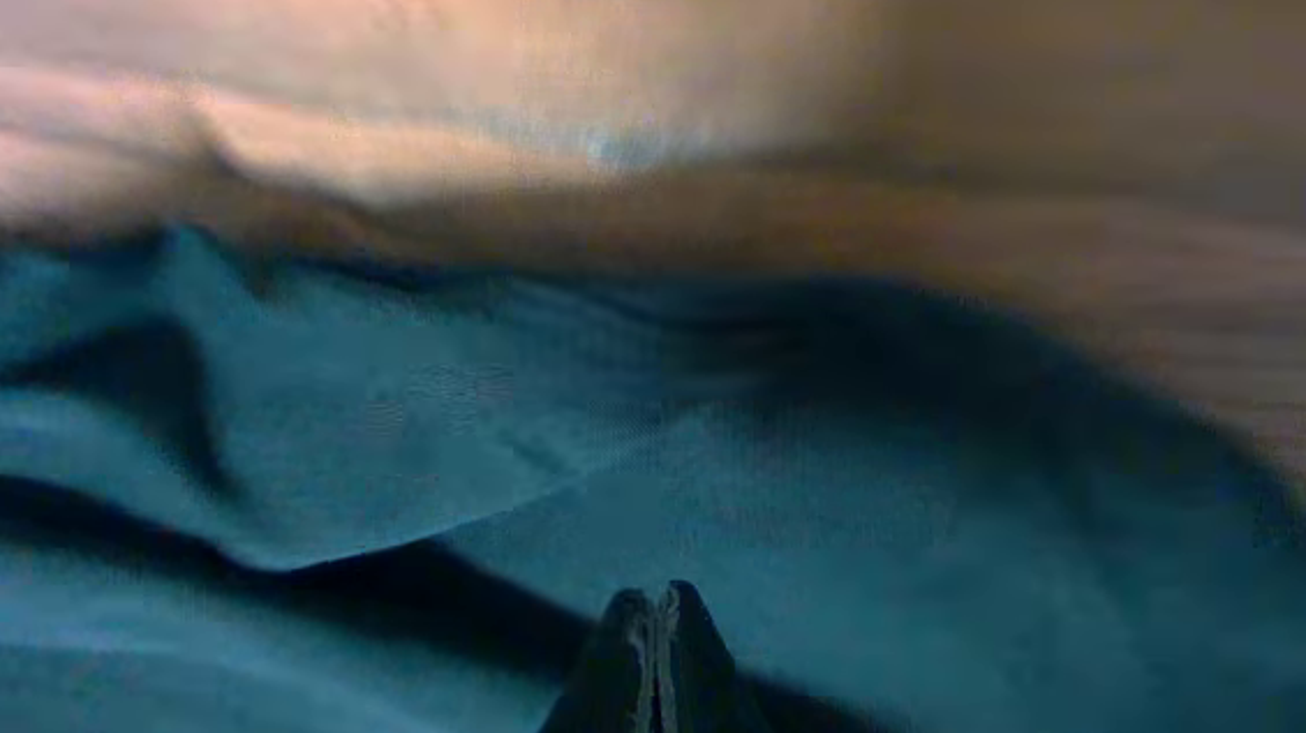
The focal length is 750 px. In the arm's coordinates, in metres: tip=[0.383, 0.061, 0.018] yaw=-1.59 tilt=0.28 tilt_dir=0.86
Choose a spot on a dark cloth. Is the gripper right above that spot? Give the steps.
Dark cloth: at (308, 484)
Spot straight below the gripper: (694, 536)
Error right in the image ≈ -0.071 m
Error up in the image ≈ 0.003 m
Image right, in the arm's axes = (cos(yaw), sin(yaw)) = (cos(-1.59), sin(-1.59)) = (-0.019, -1.000)
Image up, in the arm's axes = (-sin(yaw), cos(yaw)) = (1.000, -0.019)
Move = error right · image right + error up · image up = -0.071 · (-0.019, -1.000) + 0.003 · (1.000, -0.019) = (0.004, 0.071) m
Target = tip + move = (0.383, 0.061) + (0.004, 0.071) = (0.387, 0.132) m
Length of the move = √(0.004² + 0.071²) = 0.071 m
Lined up (within 0.02 m)? 0.071 ≥ 0.02, so no
